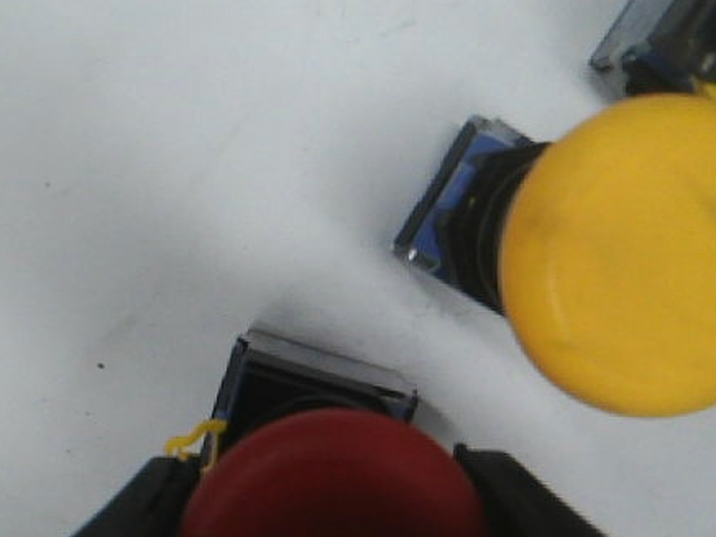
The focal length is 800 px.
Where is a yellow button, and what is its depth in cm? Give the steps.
Position in the image: (660, 247)
Edge pixels: (660, 96), (660, 414)
Apparent size = 414 - 96 = 318 px
Physical size: about 3.8 cm
Depth = focal length * physical size / apparent size = 800 * 3.8 / 318 = 9.6 cm
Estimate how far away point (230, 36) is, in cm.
15.8
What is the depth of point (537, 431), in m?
0.177
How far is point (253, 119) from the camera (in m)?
0.161
